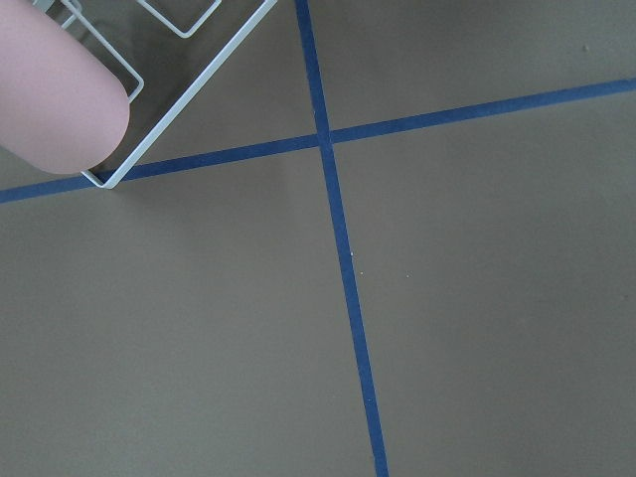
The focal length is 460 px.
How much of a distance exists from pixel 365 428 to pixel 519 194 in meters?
0.218

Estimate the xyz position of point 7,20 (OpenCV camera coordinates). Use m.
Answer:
(-0.147, -0.105, 0.217)

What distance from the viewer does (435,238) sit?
1.169 ft

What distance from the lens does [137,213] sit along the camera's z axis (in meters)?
0.359

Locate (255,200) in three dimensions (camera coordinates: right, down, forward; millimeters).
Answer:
(-48, -32, 357)

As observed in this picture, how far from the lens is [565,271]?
35.6 centimetres

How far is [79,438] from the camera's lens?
1.202ft

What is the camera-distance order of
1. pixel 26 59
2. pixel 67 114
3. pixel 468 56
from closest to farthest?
pixel 26 59 → pixel 67 114 → pixel 468 56

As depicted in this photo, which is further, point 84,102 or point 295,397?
point 295,397

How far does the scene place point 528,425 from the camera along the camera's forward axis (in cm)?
36.1

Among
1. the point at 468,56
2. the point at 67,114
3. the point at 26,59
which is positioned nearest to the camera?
the point at 26,59

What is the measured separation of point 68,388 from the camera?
0.365 m

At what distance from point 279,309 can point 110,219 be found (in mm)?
149

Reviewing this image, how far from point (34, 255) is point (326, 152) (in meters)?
0.242

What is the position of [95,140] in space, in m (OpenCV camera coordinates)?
(-0.134, -0.061, 0.279)

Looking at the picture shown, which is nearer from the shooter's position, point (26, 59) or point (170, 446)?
point (26, 59)

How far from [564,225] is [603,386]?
130 millimetres

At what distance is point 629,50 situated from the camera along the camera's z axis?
13.69 inches

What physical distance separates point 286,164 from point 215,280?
0.106 meters

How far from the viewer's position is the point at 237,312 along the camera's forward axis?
36.1 cm

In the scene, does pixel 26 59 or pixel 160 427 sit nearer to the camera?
pixel 26 59

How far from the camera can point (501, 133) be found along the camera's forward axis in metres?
0.352

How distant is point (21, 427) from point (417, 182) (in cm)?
36.9
